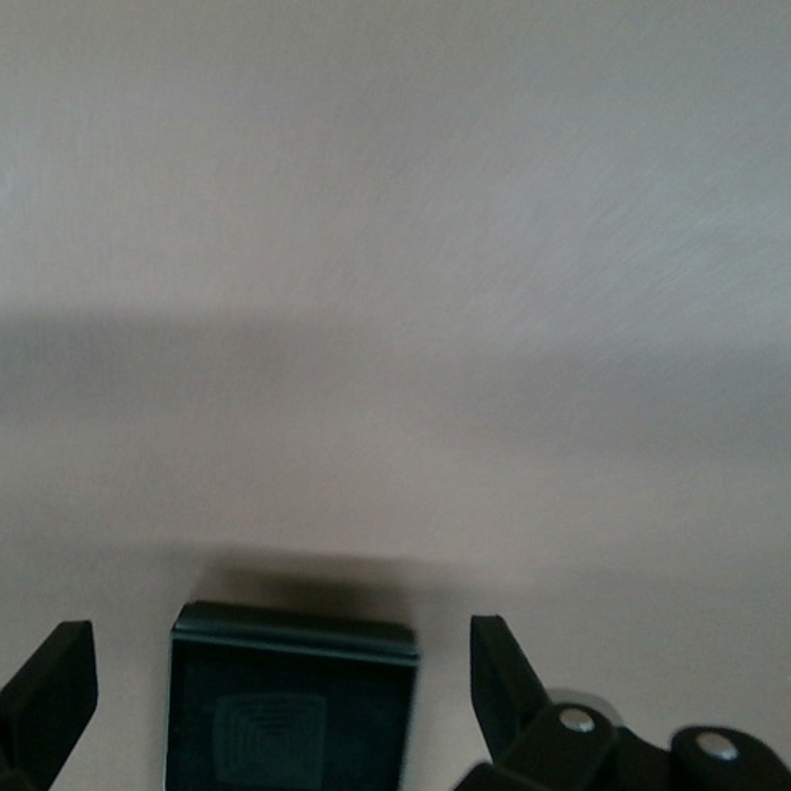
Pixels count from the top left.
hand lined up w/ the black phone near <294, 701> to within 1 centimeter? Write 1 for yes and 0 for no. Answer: 0
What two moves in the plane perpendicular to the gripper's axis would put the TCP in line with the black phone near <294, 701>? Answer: Right 0.2 centimeters and down 2.8 centimeters.
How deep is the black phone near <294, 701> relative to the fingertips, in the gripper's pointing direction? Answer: 1.4 centimeters.
